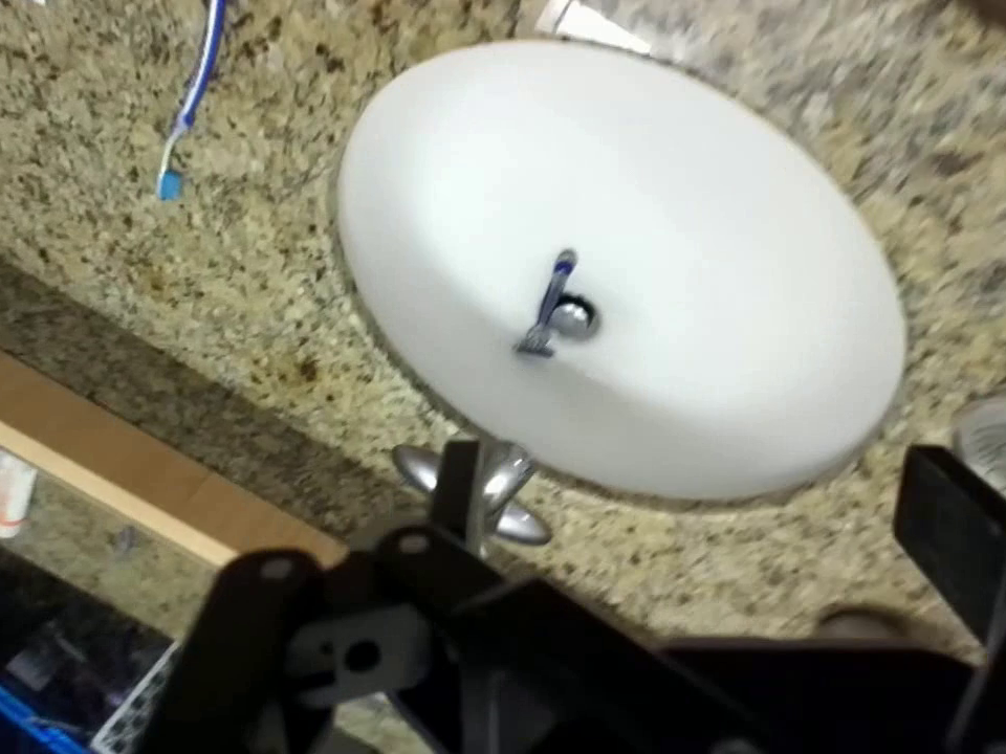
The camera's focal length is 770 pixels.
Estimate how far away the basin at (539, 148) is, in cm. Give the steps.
Actual size ~ 39.8 cm
Edges: (358, 122), (881, 420)
Apparent size = sqrt((881 - 358)**2 + (420 - 122)**2) = 602 px
Depth = focal length * actual size / apparent size = 770 * 39.8 / 602 = 50.9 cm
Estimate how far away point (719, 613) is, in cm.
69.0
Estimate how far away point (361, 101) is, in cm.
48.9
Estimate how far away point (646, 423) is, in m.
0.593
